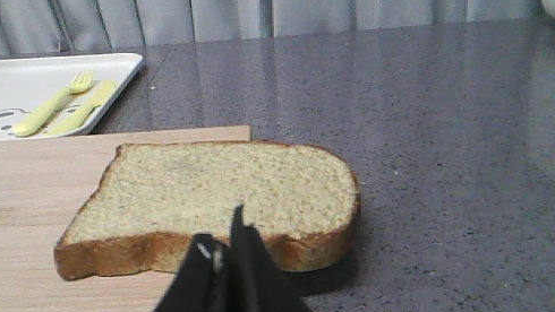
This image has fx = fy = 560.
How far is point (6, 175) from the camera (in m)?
0.375
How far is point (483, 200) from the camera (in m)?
0.325
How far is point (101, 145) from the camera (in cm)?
40.9
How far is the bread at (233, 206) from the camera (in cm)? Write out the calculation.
Real span: about 14.1 cm
Opposite edges: (78, 212), (360, 202)
Span in pixels = sqrt((360 - 78)^2 + (212 - 202)^2) = 282 px
Distance from the camera = focal length * real span / span in pixels = 560 * 14.1 / 282 = 28.0 cm
